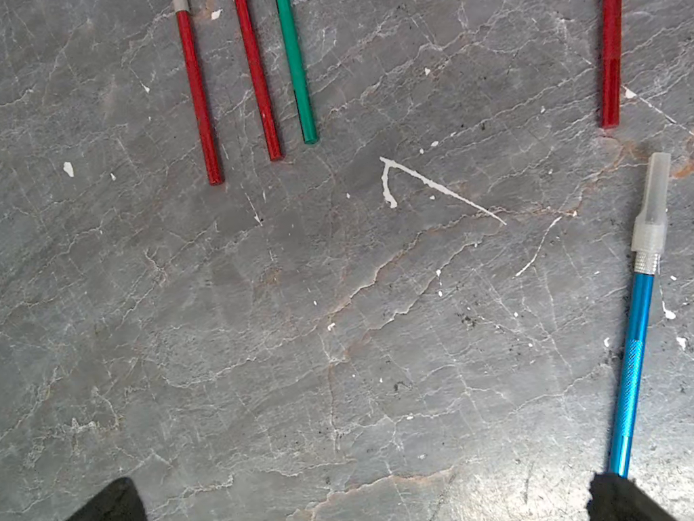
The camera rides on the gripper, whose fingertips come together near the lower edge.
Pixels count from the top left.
**Question:** Is the blue knife at (x=634, y=357) rightward of where the gripper currently is? Write 1 for yes and 0 for no.
**Answer:** 1

**Question:** how much do we translate the arm in the plane perpendicular to the gripper's axis to target the red knife at (x=611, y=5)
Answer in meters.
**Answer:** 0.108 m to the right and 0.089 m up.

**Question:** Given the gripper's current pointing direction, how far ahead of the fingertips is the blue knife at (x=634, y=357)? Answer in meters.
**Answer:** 0.096 m.

**Question:** depth from camera for the red knife at (x=611, y=5)
Answer in meters.
**Answer:** 0.203 m.

